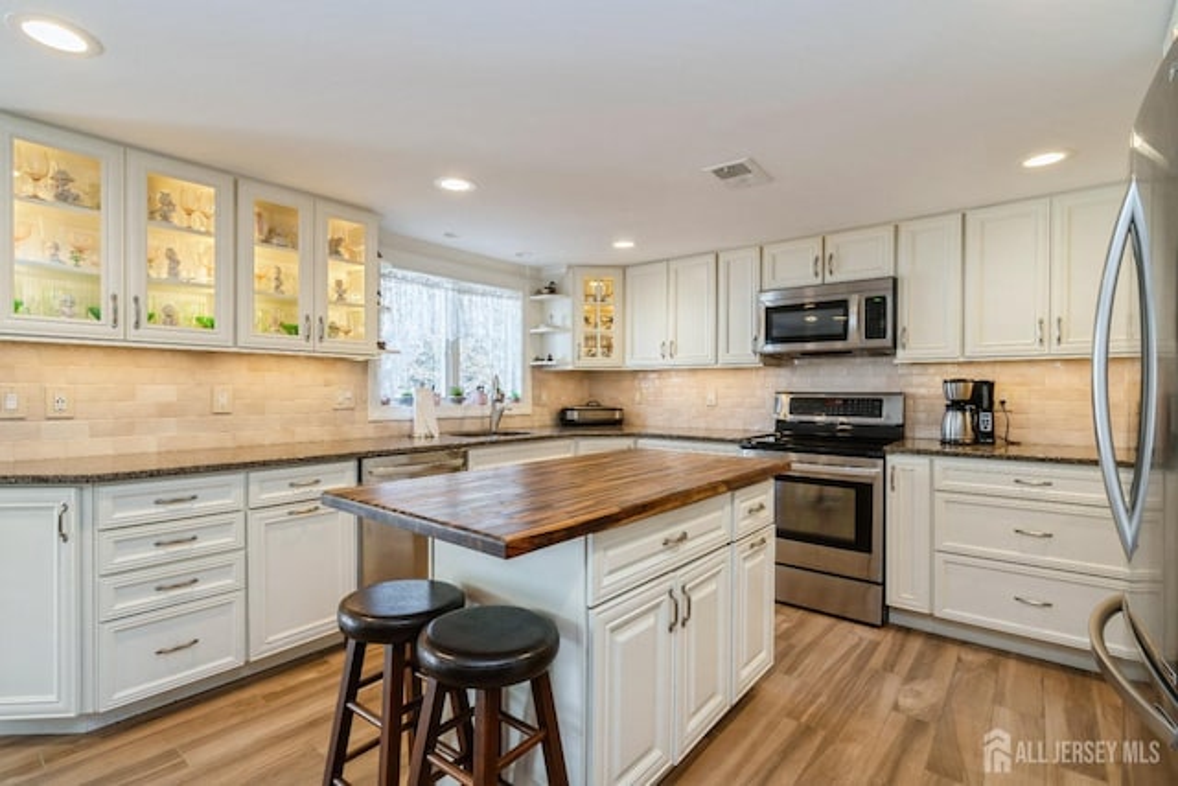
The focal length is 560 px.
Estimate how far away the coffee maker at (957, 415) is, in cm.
321.3
